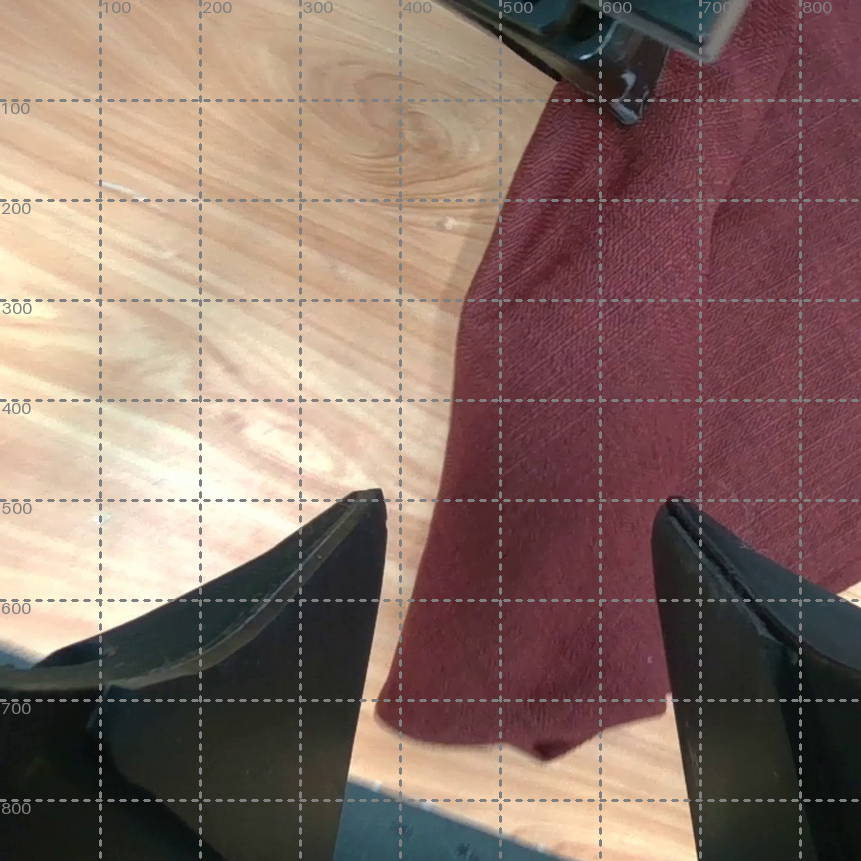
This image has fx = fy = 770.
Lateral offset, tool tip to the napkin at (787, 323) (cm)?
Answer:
Right by 7.7 centimetres.
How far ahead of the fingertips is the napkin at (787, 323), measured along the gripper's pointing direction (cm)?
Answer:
8.0 centimetres.
